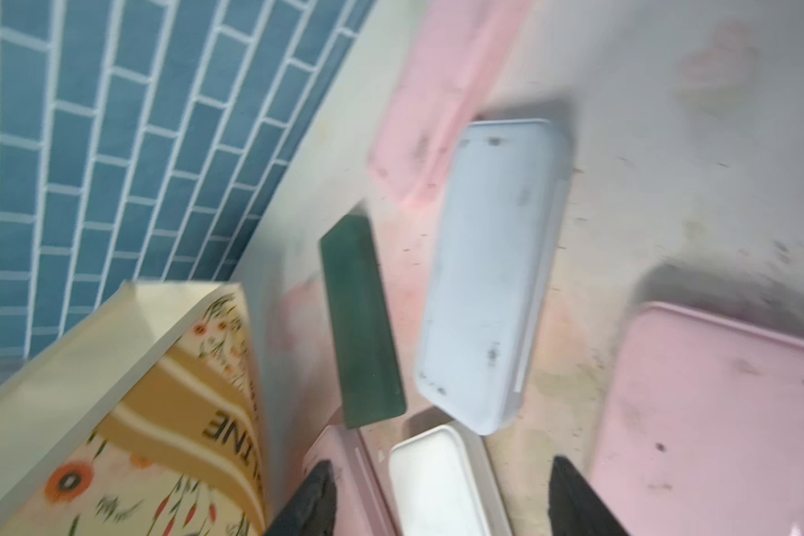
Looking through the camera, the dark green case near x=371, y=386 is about 0.350 meters away.
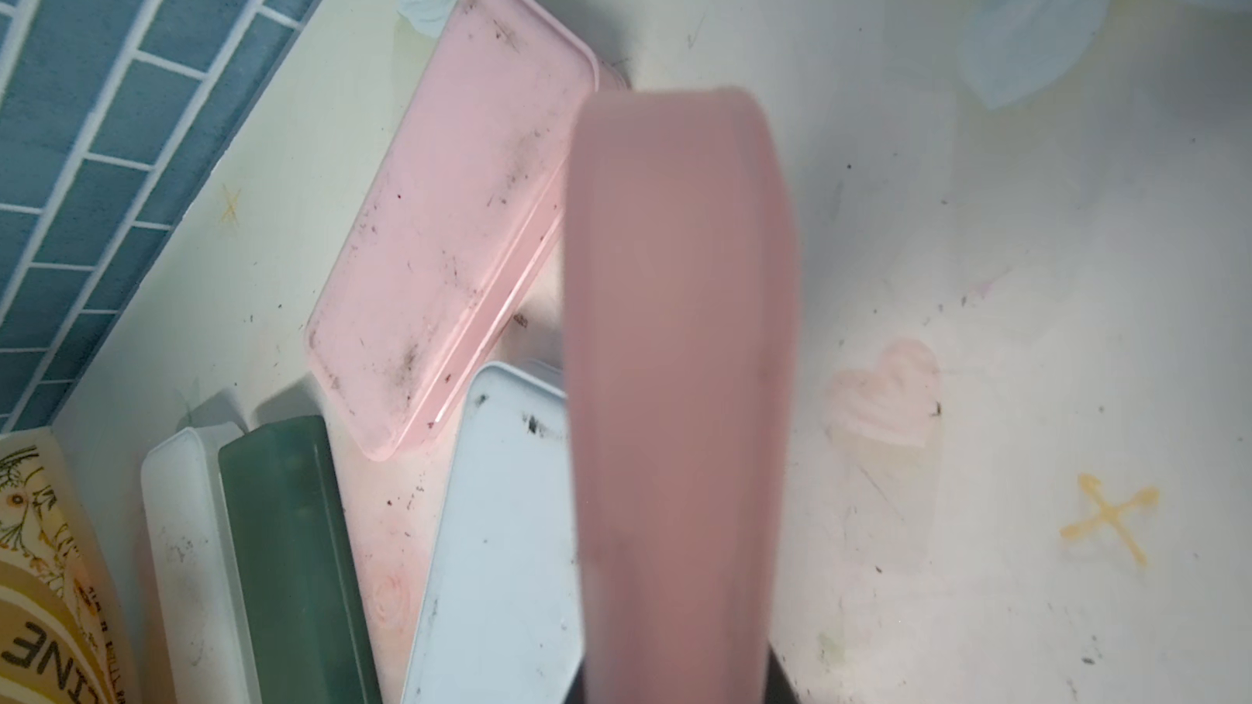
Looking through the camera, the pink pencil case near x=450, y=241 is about 0.222 meters away.
